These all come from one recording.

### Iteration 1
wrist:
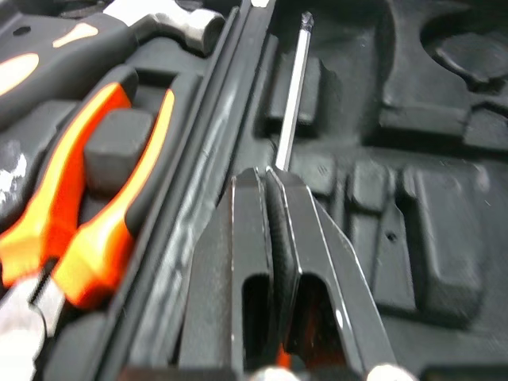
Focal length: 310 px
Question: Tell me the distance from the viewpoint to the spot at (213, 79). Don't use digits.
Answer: one hundred thirty-one millimetres

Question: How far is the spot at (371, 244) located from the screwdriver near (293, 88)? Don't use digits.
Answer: seventy-nine millimetres

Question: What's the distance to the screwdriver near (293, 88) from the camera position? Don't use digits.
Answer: one hundred forty-three millimetres


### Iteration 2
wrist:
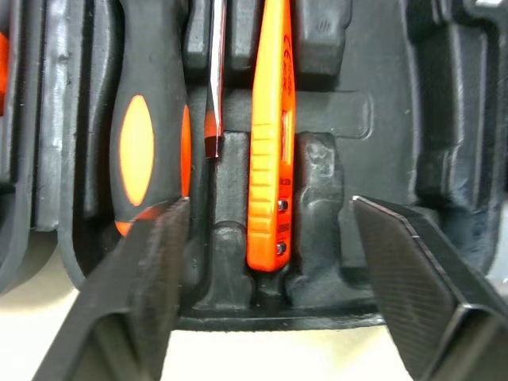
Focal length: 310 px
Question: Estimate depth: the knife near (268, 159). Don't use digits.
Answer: one hundred six millimetres

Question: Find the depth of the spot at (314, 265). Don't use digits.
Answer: one hundred eleven millimetres

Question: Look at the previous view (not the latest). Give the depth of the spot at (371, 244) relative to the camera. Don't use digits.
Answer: one hundred six millimetres

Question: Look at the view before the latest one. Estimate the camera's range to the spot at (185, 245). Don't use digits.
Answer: ninety-five millimetres

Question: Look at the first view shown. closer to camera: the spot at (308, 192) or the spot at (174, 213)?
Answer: the spot at (308, 192)

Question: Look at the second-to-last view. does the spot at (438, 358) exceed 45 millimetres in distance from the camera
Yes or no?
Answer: yes

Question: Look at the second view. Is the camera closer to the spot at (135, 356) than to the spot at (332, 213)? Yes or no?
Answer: yes

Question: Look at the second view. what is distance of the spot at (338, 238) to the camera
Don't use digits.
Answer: one hundred thirteen millimetres

